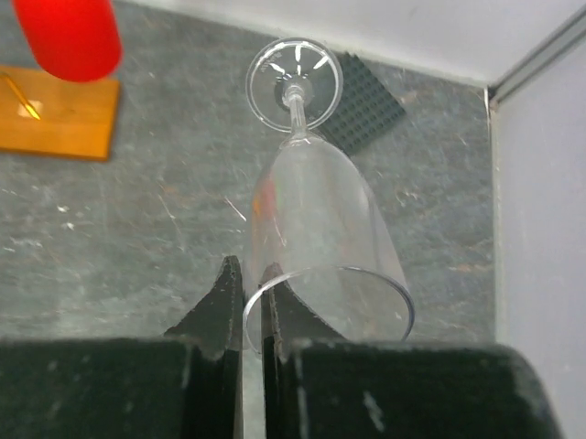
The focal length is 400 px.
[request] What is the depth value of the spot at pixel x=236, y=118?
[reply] It's 22.7 inches away.
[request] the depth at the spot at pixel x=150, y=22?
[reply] The depth is 23.3 inches.
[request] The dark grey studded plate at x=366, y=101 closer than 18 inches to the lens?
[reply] No.
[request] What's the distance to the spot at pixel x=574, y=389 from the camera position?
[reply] 19.2 inches, roughly.
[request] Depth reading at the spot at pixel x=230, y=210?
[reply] Estimated at 20.9 inches.
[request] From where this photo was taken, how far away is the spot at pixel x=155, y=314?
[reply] It's about 18.5 inches away.
